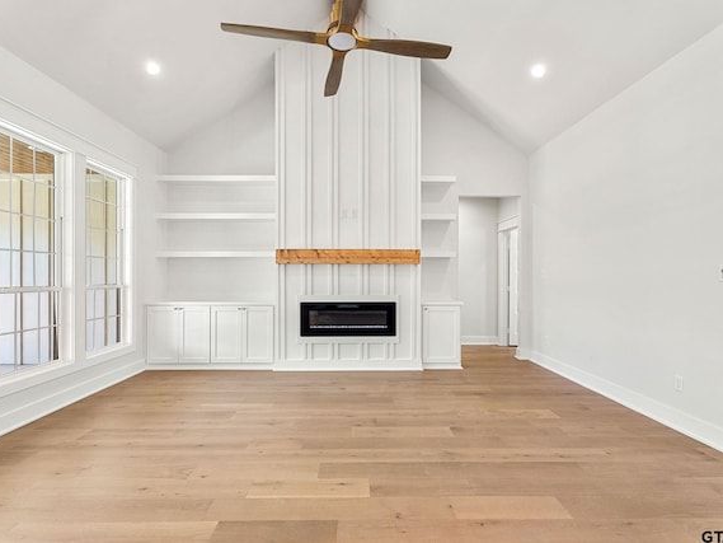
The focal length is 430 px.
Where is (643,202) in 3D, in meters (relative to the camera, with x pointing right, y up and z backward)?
(2.39, 0.58, -3.61)

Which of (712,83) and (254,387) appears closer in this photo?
(712,83)

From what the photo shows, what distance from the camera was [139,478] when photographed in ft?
7.83

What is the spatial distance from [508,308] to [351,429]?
15.2 ft

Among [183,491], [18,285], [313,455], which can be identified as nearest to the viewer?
[183,491]

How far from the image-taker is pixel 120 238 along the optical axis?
4.90 meters

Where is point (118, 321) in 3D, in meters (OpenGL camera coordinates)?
(-2.79, -0.57, -4.87)

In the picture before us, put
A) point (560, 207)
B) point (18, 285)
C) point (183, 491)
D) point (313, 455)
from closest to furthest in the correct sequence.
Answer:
point (183, 491) → point (313, 455) → point (18, 285) → point (560, 207)

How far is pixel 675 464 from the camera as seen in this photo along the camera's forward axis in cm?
258

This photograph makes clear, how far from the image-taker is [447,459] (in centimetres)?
264

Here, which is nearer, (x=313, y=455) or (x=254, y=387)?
(x=313, y=455)

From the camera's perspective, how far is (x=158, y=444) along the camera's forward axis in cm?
288

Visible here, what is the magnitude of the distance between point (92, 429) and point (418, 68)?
493 centimetres

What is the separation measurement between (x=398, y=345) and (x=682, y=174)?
3.22 meters

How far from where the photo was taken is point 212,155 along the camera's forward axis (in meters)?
5.76

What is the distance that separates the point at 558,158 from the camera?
5.10 m

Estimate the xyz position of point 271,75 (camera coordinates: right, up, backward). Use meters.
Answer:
(-1.16, 2.52, -5.48)

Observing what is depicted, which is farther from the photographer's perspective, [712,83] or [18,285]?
[18,285]

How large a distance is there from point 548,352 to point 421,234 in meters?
2.19

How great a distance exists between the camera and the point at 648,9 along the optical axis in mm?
3023

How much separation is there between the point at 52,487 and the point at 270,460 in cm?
115

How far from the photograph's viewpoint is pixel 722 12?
2773mm

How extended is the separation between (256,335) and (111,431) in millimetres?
2177
